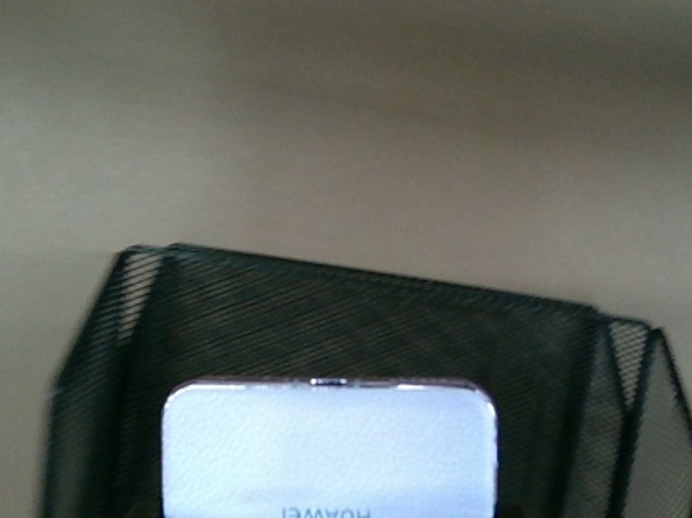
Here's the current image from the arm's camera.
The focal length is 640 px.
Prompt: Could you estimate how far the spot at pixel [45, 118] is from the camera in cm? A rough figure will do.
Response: 34 cm

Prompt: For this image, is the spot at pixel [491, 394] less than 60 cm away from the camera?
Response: Yes

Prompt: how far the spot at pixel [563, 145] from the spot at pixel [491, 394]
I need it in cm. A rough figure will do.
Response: 15 cm

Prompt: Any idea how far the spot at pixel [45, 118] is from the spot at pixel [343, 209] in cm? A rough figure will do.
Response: 16 cm

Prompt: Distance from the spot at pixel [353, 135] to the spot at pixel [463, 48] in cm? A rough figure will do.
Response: 8 cm

